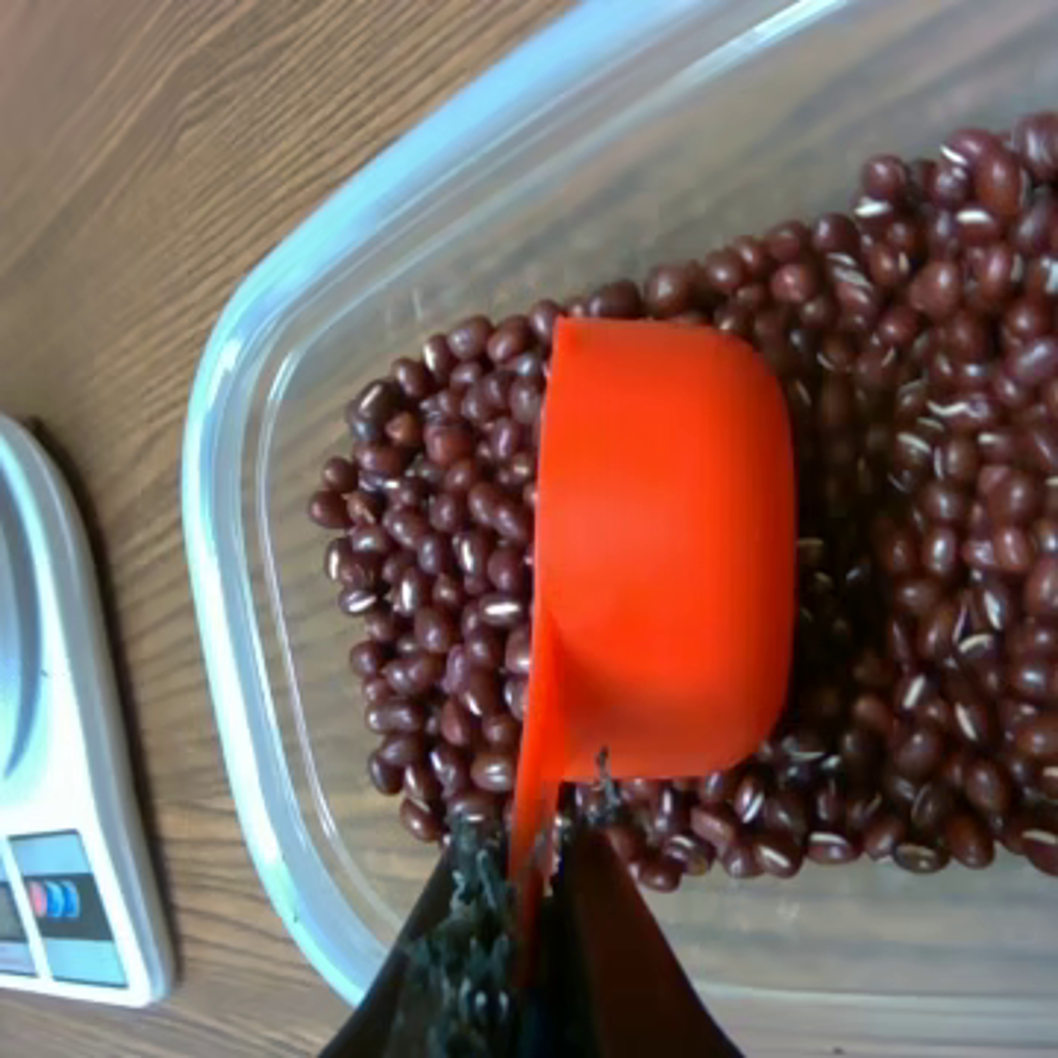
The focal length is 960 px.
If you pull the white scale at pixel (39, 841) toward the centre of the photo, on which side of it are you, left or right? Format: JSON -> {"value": "right"}
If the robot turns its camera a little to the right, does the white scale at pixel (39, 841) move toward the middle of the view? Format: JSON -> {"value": "no"}
